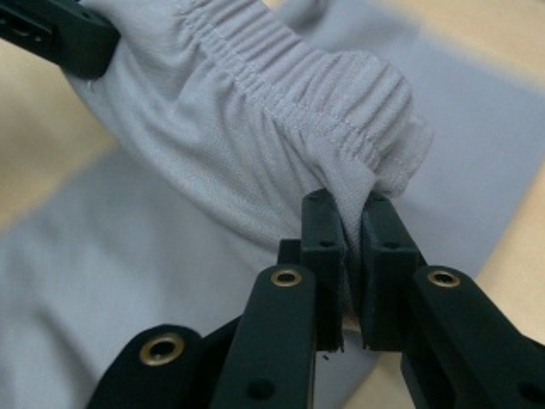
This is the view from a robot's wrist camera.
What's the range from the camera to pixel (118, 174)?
218 millimeters
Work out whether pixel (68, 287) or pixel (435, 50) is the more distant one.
Pixel (435, 50)
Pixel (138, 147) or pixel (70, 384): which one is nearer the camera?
Pixel (138, 147)
